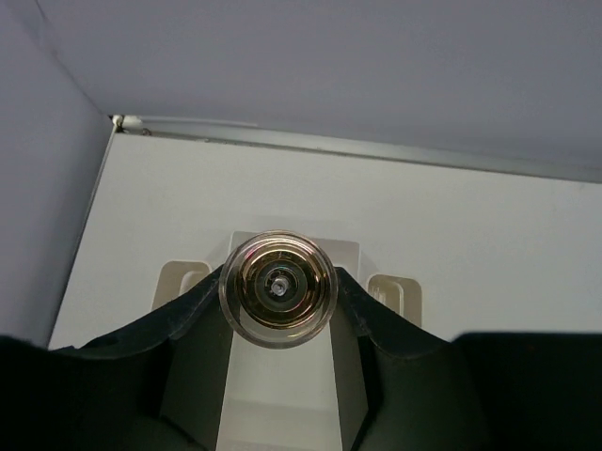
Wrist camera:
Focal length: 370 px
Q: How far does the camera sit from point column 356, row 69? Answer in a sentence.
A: Along the camera's viewing axis, point column 356, row 69 is 0.366 m out.
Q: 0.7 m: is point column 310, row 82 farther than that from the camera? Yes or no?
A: no
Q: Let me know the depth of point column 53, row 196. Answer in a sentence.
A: Measured from the camera, point column 53, row 196 is 0.433 m away.
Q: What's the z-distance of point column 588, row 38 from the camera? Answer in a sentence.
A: The image puts point column 588, row 38 at a depth of 0.294 m.
